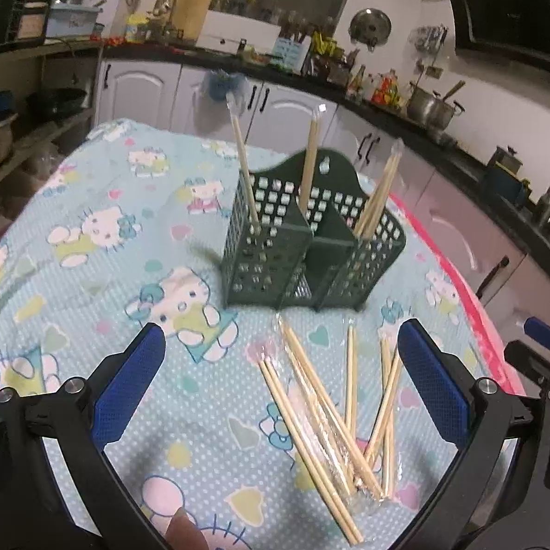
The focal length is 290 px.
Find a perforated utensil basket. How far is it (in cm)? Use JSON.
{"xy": [300, 260], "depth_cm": 26.9}
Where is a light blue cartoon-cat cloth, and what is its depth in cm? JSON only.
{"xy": [116, 248], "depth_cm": 29.8}
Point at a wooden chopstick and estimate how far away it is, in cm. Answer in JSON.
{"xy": [318, 473], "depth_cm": 17.2}
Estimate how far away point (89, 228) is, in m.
0.304
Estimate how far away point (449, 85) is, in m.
1.230
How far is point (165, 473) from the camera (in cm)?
14.4
